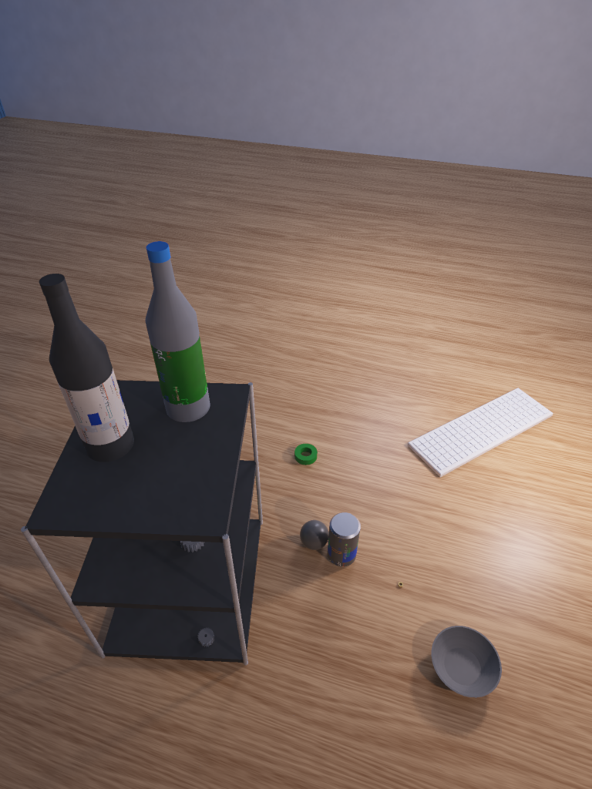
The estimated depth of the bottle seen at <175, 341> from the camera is 0.77m.
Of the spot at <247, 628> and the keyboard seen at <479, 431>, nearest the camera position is the spot at <247, 628>.
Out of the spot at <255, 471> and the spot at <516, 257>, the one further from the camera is the spot at <516, 257>.
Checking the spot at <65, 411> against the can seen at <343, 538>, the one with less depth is the can seen at <343, 538>.
